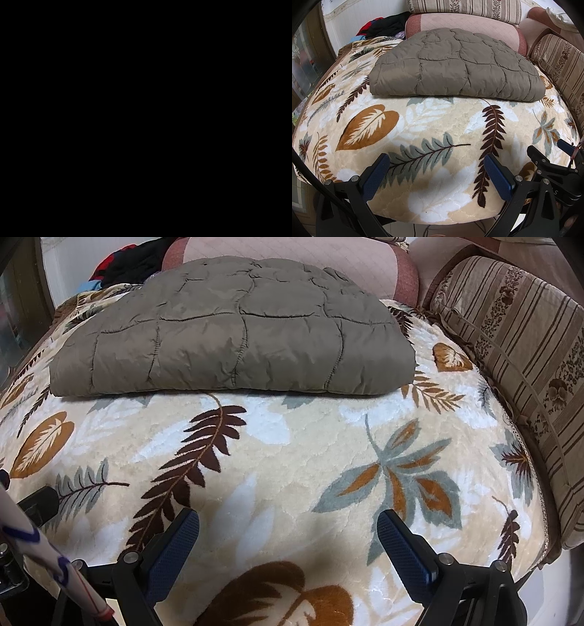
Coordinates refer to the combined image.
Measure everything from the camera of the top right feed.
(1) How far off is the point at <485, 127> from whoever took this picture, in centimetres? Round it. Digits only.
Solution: 22
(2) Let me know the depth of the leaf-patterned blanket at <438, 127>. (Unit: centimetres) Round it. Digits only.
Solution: 22
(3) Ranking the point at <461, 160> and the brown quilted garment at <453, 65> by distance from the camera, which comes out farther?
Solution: brown quilted garment at <453, 65>
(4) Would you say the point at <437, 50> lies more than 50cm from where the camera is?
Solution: no
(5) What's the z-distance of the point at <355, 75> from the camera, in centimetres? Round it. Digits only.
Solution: 32
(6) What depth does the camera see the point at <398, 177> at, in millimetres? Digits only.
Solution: 166
